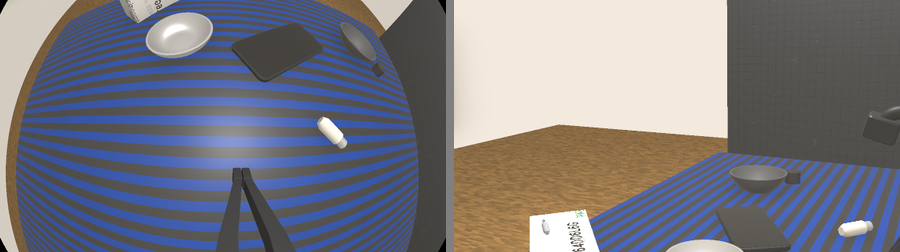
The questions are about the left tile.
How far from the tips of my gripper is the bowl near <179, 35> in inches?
8.1
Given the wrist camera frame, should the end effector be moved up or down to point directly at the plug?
up
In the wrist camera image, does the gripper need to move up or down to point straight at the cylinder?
up
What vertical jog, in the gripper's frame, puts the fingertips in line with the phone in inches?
up 5.4
